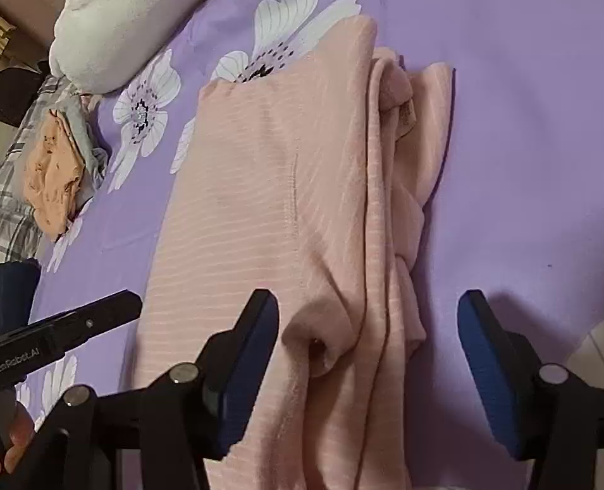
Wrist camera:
[request] Guess how far point (x=315, y=262) is from the lens. (Unit: cm) Answer in JSON.
[reply] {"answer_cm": 15.6}
[request] Guess how far point (x=367, y=382) is from the lens. (Unit: cm) Answer in JSON.
[reply] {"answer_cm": 12.9}
[request] Guess how far point (x=496, y=97) is from the lens. (Unit: cm) Answer in JSON.
[reply] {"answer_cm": 16.0}
[request] Guess how far point (x=446, y=186) is from the lens. (Unit: cm) Answer in JSON.
[reply] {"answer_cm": 16.2}
[request] Guess how far point (x=116, y=71) is from the lens. (Unit: cm) Answer in JSON.
[reply] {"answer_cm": 53.9}
